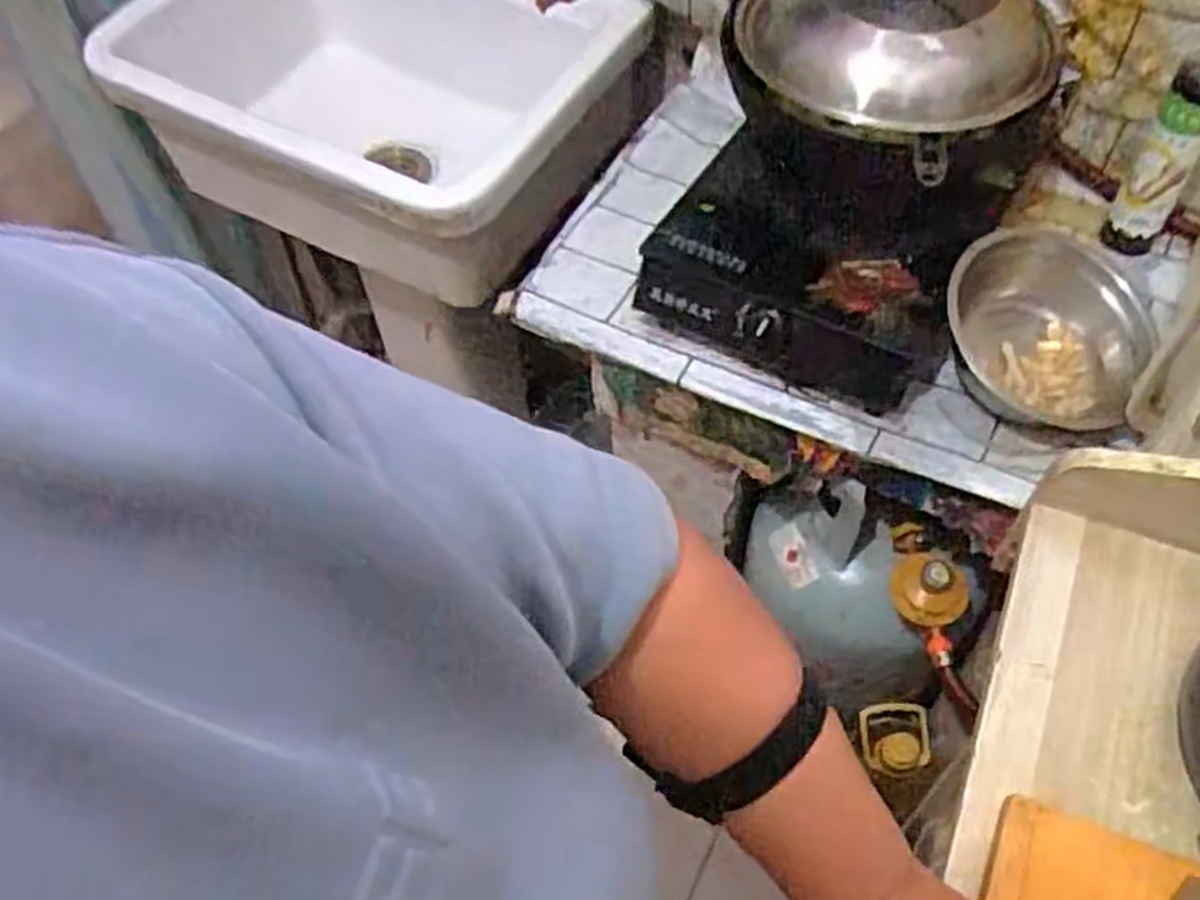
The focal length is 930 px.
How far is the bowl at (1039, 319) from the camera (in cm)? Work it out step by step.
Endpoints: (949, 332), (1158, 333)
Actual span ≈ 19.5 cm
Span in pixels = √((1158 - 949)² + (333 - 332)²) = 209 px
Distance from the camera = focal length × actual span / span in pixels = 930 × 19.5 / 209 = 86.8 cm
